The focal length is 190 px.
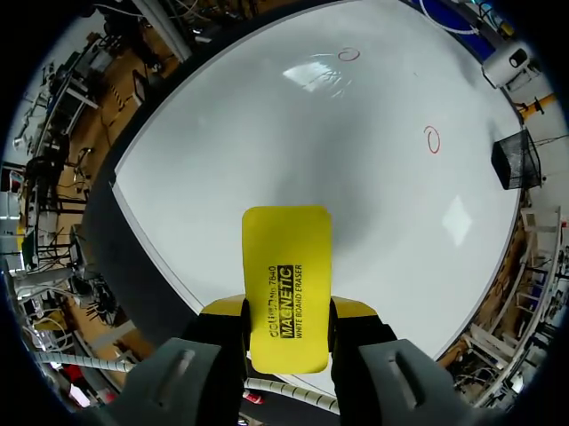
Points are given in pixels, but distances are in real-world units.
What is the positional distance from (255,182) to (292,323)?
13.7 cm

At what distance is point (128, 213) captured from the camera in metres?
0.191

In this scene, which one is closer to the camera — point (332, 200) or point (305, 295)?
point (305, 295)

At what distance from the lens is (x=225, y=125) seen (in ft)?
0.608

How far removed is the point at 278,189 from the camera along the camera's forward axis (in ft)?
0.594

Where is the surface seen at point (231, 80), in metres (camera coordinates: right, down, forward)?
(-0.075, -0.178, 0.187)

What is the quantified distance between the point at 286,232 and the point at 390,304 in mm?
169

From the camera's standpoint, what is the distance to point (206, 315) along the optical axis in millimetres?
76

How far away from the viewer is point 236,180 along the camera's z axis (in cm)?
18.3

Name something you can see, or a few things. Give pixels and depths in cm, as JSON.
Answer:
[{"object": "eraser", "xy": [287, 285], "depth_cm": 8.7}]

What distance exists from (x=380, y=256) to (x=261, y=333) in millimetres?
143

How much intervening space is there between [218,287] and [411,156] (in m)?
0.262

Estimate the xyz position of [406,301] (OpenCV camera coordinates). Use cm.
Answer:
(13.7, 9.8, 17.2)

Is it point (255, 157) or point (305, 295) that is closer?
point (305, 295)

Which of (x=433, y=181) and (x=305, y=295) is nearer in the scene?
(x=305, y=295)

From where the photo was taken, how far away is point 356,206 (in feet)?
0.581

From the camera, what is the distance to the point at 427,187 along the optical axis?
0.567 ft

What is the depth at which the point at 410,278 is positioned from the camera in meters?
0.172
